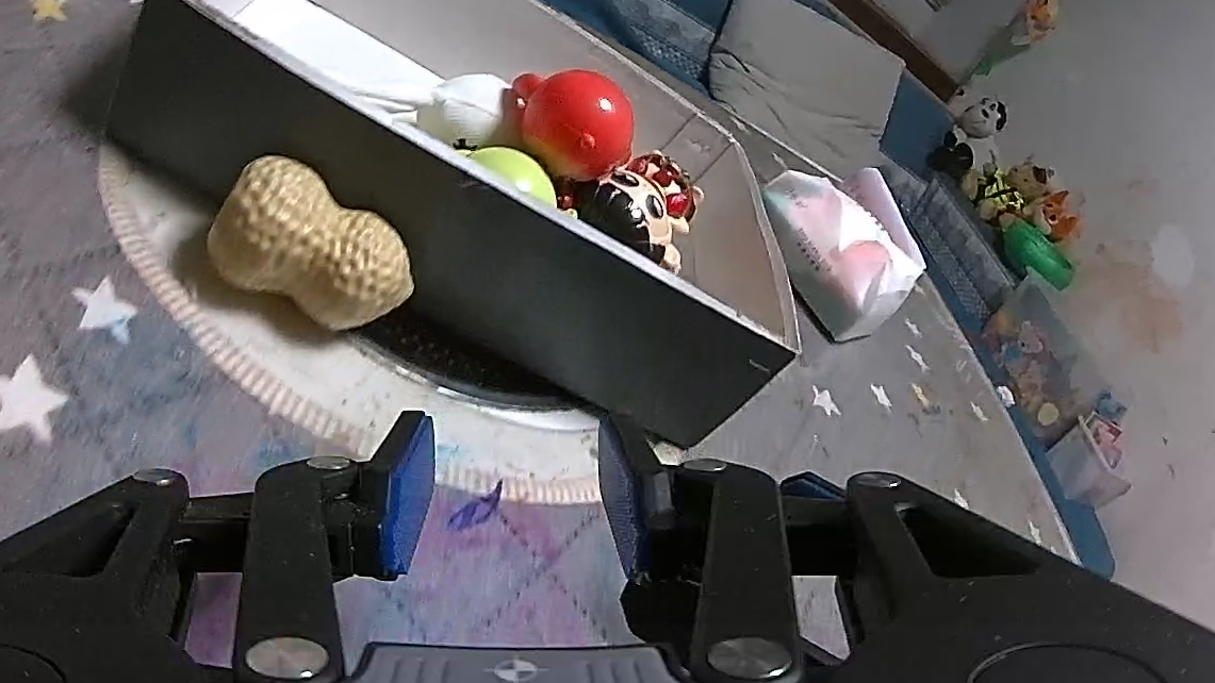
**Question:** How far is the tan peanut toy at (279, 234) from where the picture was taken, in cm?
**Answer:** 24.3 cm

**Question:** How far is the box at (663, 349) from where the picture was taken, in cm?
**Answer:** 30.8 cm

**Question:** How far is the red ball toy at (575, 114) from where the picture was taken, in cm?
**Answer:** 33.7 cm

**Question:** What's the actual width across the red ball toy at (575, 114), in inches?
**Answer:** 2.0 in

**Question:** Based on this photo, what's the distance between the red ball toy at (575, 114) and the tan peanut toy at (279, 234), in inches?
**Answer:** 5.8 in

